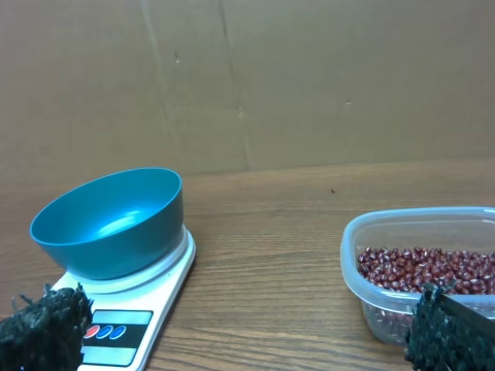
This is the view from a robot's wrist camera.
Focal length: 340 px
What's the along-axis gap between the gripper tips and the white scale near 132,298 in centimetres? Around 19.1 centimetres.
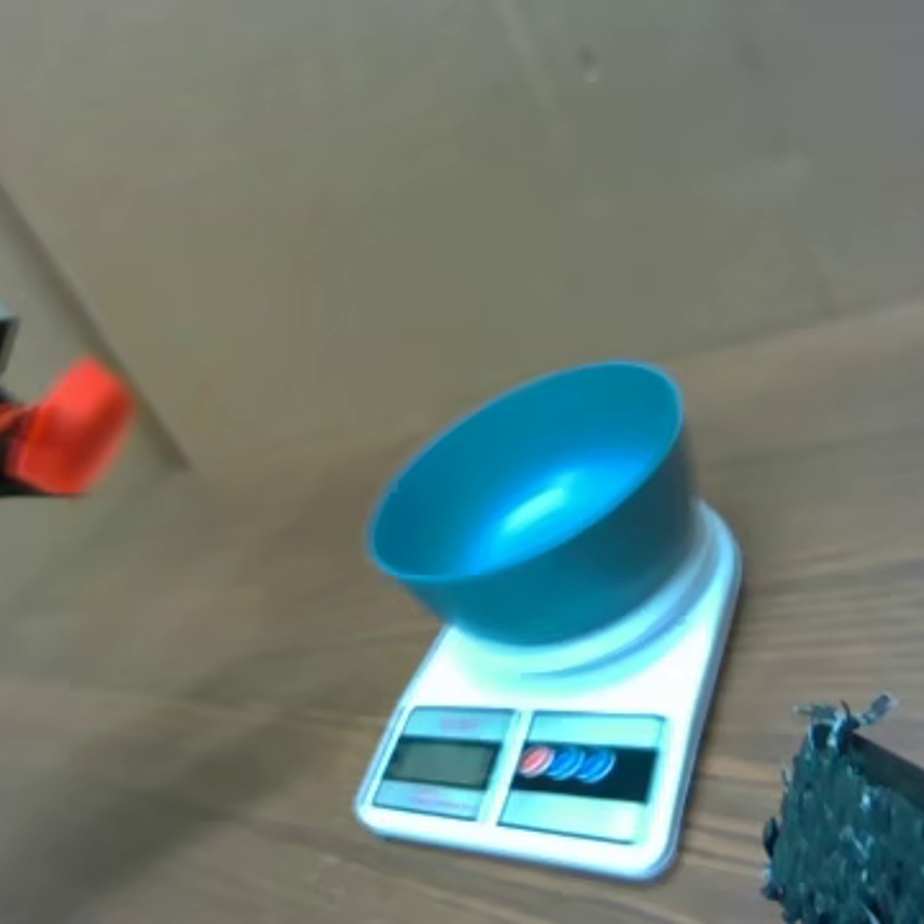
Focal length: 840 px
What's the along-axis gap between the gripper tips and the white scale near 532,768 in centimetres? Around 19.8 centimetres.
